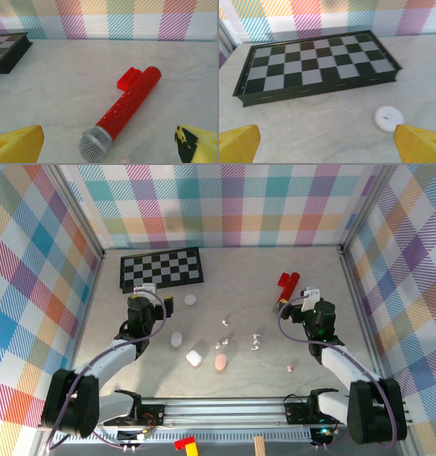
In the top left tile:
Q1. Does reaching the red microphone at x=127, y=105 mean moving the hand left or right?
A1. right

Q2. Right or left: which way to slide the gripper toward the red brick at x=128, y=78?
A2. right

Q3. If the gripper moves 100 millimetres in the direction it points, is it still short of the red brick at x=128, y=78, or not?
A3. Yes.

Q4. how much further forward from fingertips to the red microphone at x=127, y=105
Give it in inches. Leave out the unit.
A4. 5.0

